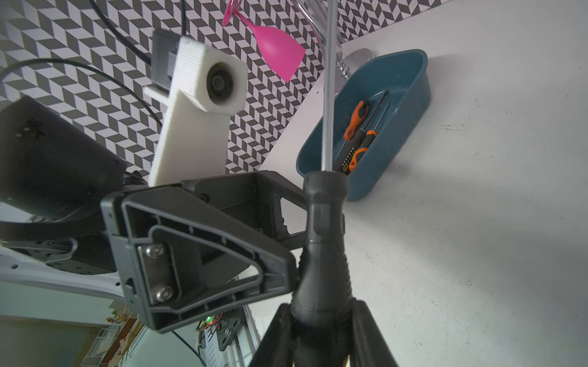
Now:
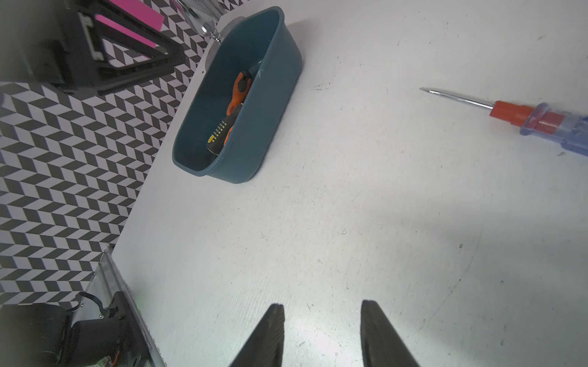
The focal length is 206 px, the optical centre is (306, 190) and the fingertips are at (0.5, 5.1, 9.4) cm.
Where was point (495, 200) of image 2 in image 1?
out of view
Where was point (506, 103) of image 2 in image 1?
out of view
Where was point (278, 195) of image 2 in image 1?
[389, 223]
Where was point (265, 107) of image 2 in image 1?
[391, 140]
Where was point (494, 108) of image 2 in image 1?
out of view
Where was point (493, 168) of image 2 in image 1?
out of view
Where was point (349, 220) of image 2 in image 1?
[477, 274]
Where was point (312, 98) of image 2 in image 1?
[439, 136]
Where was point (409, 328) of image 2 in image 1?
out of view
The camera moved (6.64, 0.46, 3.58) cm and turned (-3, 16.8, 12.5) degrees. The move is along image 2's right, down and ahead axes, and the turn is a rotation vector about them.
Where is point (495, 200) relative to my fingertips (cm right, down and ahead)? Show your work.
Same point in image 1: out of view, so can't triangulate
Depth ≈ 14.5 cm
Right of the camera = (x - centre x) · depth / focal length = (495 - 306) · 14.5 / 206 = 13.3 cm
Down from the camera = (y - centre y) · depth / focal length = (200 - 190) · 14.5 / 206 = 0.7 cm
From the fingertips = (right, down, depth) - fingertips = (13.3, 0.7, 14.5) - (0.5, 5.1, 9.4) = (12.8, -4.4, 5.1) cm
Would the fingertips close on that exact spot? no
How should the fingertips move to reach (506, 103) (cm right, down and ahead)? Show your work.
Same point in image 1: out of view, so can't triangulate
Depth ≈ 15.1 cm
Right of the camera ≈ 14.7 cm
Down from the camera ≈ -6.1 cm
From the fingertips = (right, down, depth) - fingertips = (14.7, -6.1, 15.1) - (0.5, 5.1, 9.4) = (14.2, -11.2, 5.7) cm
Would the fingertips close on that exact spot? no
